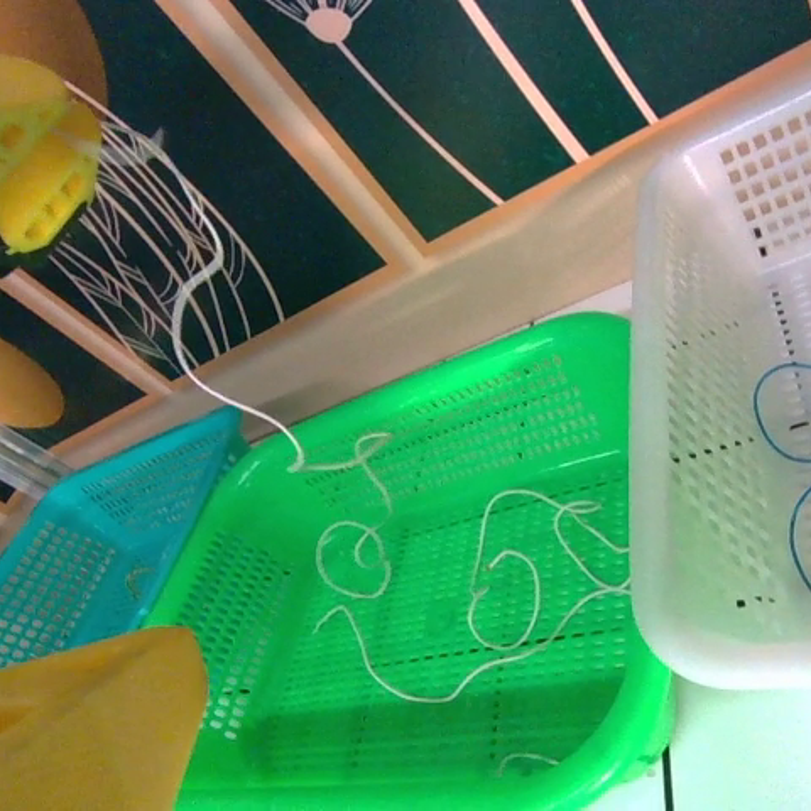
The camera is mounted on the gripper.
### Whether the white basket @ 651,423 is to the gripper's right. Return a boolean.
true

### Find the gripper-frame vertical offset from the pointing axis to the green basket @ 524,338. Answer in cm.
down 6.8 cm

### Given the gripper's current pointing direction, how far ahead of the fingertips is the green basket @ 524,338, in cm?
31.5 cm

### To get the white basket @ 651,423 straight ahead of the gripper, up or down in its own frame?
down

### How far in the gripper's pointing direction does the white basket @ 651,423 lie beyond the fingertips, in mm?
196 mm

